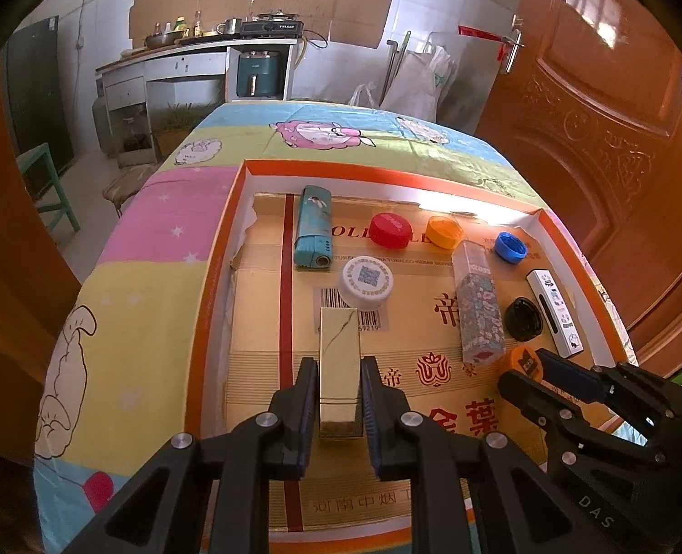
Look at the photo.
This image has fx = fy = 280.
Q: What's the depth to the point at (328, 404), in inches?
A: roughly 4.1 inches
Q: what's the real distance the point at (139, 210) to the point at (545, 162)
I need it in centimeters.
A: roughly 85.6 centimeters
